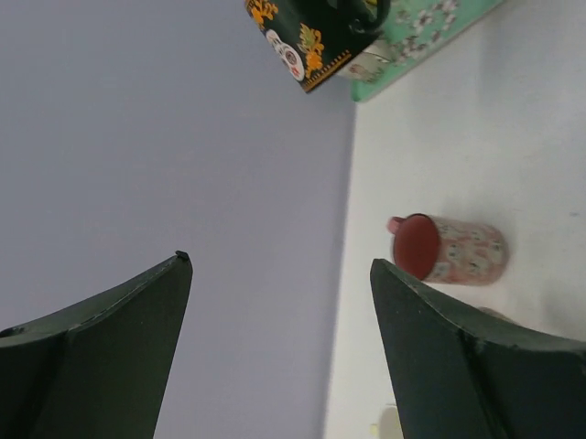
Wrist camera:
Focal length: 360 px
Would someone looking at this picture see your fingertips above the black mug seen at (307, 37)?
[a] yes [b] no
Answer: b
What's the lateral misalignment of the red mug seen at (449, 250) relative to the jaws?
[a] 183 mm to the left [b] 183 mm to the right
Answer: b
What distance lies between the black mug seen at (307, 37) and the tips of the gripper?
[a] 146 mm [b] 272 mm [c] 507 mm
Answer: b
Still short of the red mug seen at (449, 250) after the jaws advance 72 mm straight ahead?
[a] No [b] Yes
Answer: b
